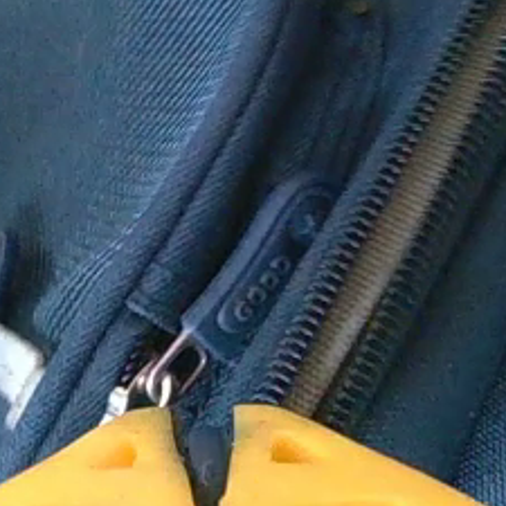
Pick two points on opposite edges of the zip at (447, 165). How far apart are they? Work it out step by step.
Physical span: about 1.3 cm
Edges: (397, 138), (484, 186)
Span in pixels = sqrt((484 - 397)^2 + (186 - 138)^2) = 99 px
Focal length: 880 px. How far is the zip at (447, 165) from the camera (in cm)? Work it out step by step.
Depth = focal length * physical span / span in pixels = 880 * 1.3 / 99 = 11.6 cm
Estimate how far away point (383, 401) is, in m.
0.12
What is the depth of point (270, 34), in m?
0.13
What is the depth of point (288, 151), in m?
0.14
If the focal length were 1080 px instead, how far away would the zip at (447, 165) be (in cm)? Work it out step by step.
Depth = focal length * physical span / span in pixels = 1080 * 1.3 / 99 = 14.2 cm
